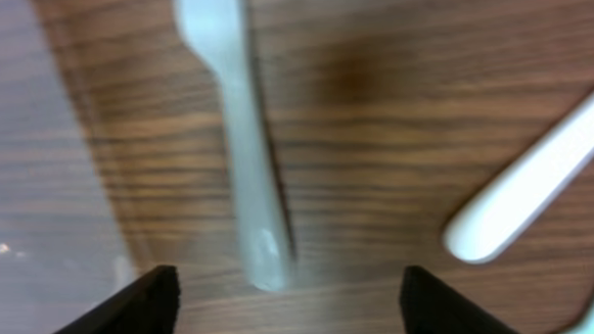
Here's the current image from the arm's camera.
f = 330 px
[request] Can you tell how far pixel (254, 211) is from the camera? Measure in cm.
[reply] About 13.8 centimeters.
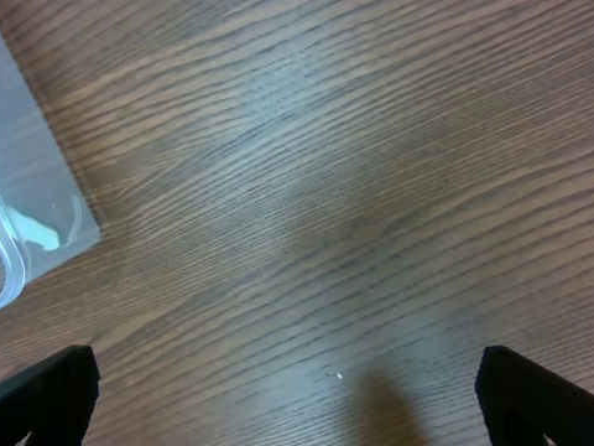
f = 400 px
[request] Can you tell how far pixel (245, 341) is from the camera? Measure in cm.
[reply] About 29.1 centimeters.
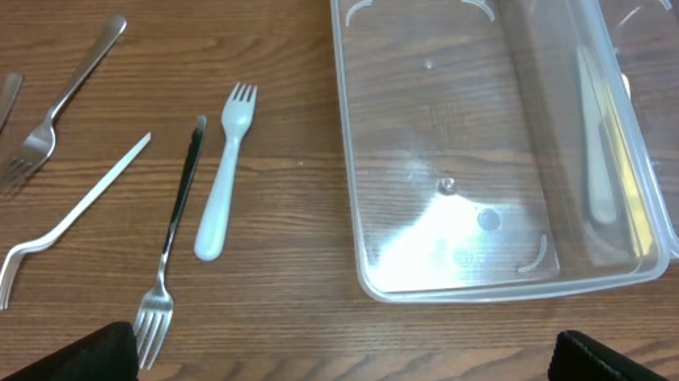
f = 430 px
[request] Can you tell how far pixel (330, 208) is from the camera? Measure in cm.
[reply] About 34.7 centimeters.
